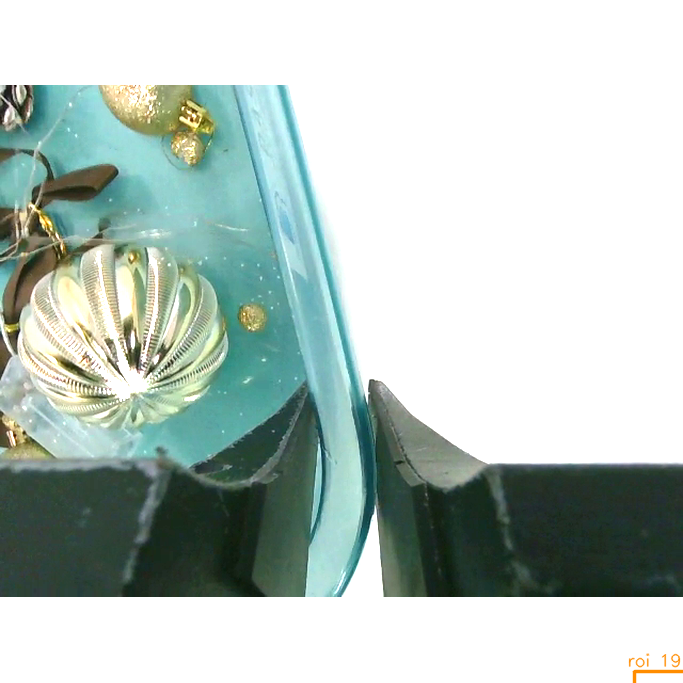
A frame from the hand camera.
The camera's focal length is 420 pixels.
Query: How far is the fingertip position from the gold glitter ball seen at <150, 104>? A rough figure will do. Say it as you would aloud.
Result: Fifteen centimetres.
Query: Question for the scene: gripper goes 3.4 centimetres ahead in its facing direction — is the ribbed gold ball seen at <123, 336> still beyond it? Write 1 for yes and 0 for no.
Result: 0
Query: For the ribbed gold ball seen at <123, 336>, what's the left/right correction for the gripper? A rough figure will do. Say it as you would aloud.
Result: Eight centimetres left.
